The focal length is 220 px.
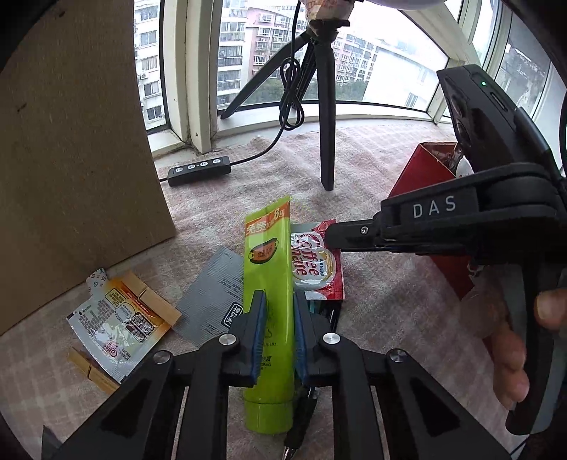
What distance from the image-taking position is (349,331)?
5.75 inches

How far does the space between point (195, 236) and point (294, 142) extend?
0.635 ft

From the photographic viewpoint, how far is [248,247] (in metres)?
0.151

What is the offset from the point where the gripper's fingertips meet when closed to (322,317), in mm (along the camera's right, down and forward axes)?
(20, 1, -35)

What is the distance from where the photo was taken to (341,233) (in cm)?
14.2

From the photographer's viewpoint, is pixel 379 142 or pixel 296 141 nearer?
pixel 296 141

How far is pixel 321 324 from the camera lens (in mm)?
91

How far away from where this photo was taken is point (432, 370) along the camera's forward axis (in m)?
0.128

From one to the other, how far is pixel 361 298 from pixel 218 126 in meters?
0.268

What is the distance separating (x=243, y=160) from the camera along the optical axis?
0.219m

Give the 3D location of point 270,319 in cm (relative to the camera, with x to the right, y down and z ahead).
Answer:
(-0.5, 4.3, 11.4)

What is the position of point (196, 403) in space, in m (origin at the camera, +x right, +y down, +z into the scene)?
(-0.023, 0.046, 0.045)

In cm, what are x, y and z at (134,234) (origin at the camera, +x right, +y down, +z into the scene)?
(-11.5, -0.5, 14.4)

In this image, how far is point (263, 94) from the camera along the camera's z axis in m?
0.289

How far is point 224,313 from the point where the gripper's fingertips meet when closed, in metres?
0.041

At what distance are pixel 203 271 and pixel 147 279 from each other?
0.048 metres

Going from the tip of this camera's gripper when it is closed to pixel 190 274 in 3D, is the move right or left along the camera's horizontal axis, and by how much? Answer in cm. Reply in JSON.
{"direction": "left", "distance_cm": 6.8}

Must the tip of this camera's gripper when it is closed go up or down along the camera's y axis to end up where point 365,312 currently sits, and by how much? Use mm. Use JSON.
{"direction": "down", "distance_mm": 22}

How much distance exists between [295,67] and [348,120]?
256mm

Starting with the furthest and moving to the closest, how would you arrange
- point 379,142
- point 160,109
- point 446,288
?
point 379,142, point 160,109, point 446,288

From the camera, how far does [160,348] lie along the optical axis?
11.9 centimetres

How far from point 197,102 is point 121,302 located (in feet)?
0.676

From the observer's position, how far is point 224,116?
260 millimetres

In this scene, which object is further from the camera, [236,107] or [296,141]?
[296,141]

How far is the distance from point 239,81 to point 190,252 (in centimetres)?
25.1

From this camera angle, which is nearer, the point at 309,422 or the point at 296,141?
the point at 309,422

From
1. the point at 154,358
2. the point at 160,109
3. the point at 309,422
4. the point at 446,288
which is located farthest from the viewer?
the point at 160,109
